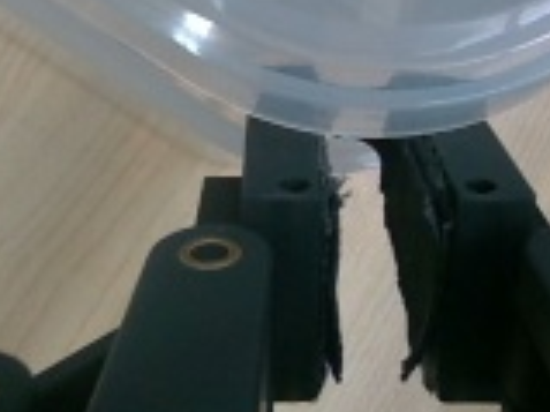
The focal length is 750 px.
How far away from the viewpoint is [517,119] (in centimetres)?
23.1

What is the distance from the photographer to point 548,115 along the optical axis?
0.232 meters

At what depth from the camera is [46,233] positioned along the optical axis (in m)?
0.208

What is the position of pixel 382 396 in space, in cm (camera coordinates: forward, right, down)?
(22.4, 3.2, 5.5)

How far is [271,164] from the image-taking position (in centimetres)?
9.4

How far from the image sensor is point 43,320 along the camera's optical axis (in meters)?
0.208

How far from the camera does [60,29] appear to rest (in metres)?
0.208

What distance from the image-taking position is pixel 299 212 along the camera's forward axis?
86 millimetres

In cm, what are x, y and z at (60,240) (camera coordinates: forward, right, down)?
(20.9, -5.9, 0.9)

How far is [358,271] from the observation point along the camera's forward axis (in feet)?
0.728

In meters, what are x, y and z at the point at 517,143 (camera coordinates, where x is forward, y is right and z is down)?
(0.231, 0.075, -0.020)

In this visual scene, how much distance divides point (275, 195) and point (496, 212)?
2.5 cm

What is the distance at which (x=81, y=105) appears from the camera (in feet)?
0.686

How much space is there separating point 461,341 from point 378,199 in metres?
0.135
